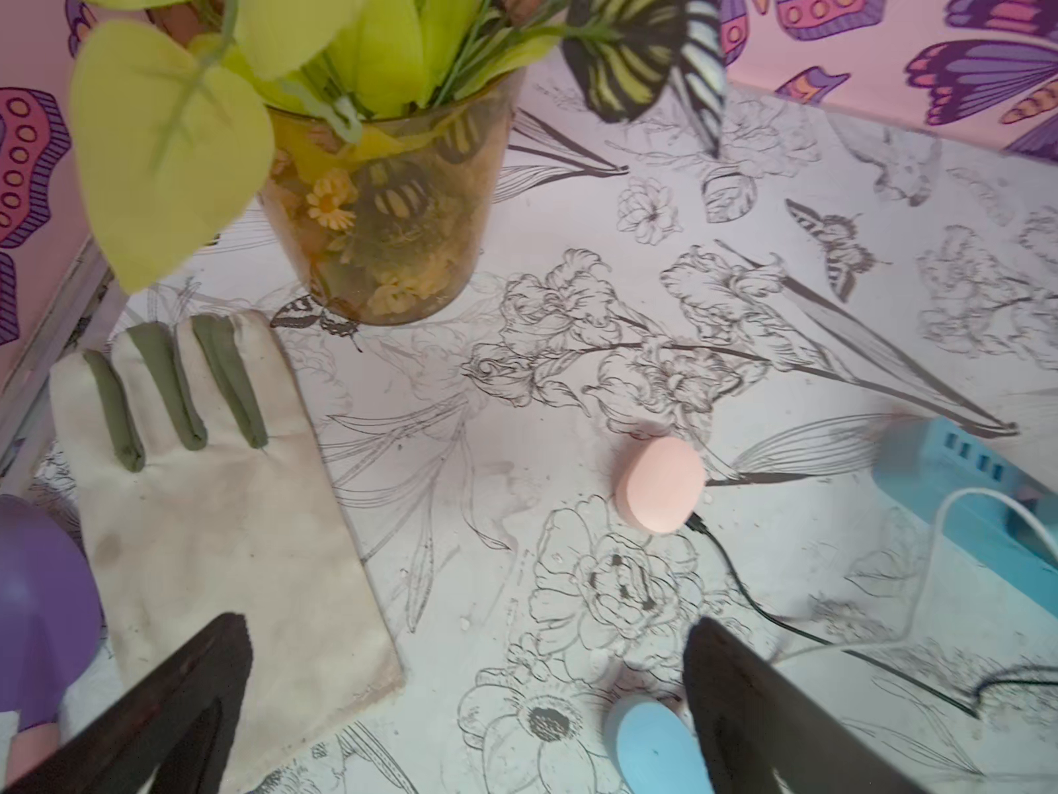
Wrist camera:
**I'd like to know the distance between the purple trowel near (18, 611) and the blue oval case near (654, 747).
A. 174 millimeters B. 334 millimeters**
B.

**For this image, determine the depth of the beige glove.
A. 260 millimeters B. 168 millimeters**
A.

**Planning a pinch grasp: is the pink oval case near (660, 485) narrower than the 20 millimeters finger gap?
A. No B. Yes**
A.

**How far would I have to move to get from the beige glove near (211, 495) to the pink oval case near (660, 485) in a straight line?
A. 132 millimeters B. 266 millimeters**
B.

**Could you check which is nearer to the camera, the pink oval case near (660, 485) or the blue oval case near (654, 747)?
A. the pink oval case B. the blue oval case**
B.

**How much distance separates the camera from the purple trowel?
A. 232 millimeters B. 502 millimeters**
A.

